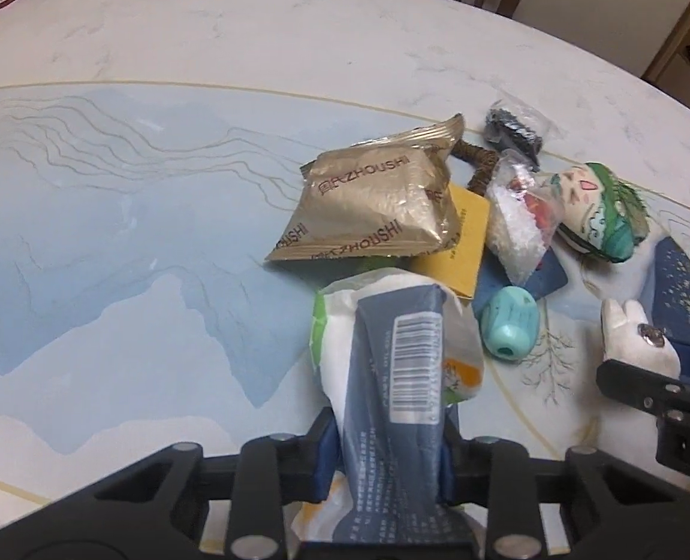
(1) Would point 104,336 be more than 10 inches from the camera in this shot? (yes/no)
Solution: no
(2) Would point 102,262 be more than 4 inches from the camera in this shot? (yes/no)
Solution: yes
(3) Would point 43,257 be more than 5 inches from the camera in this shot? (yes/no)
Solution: yes
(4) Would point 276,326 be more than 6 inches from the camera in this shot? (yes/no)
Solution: yes
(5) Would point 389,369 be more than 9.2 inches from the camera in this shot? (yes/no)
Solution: no
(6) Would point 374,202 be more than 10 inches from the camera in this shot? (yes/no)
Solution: no
